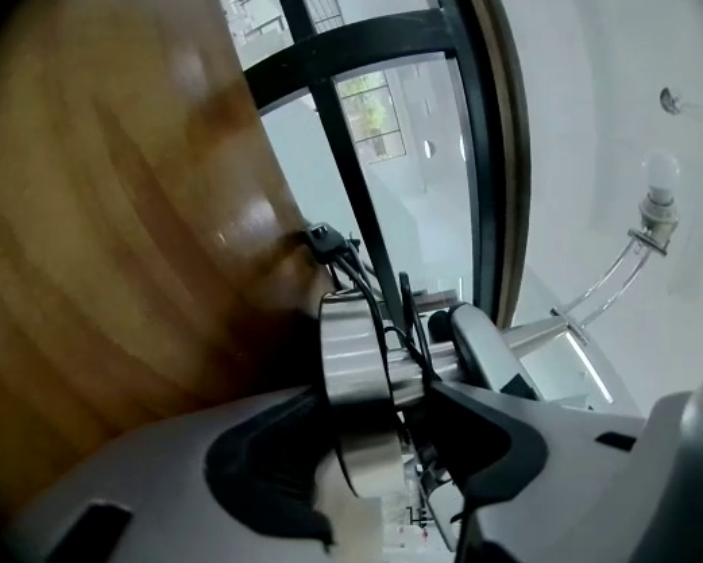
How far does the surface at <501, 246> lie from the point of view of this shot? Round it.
11 inches

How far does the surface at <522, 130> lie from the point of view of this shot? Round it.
7 inches

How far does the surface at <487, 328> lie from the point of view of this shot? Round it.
4 inches

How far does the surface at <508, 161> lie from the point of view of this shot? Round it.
8 inches

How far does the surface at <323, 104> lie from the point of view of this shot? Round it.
9 inches

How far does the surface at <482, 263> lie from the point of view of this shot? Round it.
12 inches

